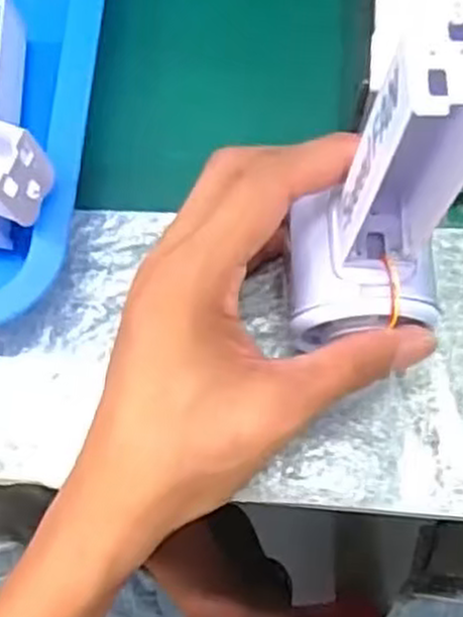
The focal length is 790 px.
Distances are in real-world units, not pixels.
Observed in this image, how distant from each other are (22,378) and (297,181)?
0.14m

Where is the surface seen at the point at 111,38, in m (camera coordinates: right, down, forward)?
(-0.059, -0.128, 0.409)

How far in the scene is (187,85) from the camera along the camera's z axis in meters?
0.42

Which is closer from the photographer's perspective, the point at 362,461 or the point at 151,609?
the point at 362,461

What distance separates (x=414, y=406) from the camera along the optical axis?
32.1 centimetres

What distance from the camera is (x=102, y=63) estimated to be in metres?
0.41

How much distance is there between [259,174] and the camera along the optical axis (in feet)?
0.89

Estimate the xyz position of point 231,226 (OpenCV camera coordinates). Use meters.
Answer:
(0.000, -0.026, 0.269)

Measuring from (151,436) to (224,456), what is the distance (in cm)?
2.5

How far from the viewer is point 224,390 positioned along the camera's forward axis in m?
0.26

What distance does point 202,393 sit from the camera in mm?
261

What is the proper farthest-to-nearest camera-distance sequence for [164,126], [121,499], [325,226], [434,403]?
[164,126] > [434,403] > [325,226] > [121,499]

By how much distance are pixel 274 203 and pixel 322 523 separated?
812 millimetres

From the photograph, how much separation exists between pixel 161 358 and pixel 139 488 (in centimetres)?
4.5

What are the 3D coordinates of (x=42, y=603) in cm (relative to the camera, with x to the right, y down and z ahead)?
(-6.7, 10.4, 26.5)

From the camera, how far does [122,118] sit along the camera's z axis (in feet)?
1.35

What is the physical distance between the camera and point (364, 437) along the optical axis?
314 millimetres

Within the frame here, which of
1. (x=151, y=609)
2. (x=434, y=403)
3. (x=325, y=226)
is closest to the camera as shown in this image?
(x=325, y=226)

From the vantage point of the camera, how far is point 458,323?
1.095 feet

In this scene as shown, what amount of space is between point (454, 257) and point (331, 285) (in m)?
0.08

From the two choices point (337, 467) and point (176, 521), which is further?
point (337, 467)

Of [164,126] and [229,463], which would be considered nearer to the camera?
[229,463]

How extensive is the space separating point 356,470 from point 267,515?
2.422ft
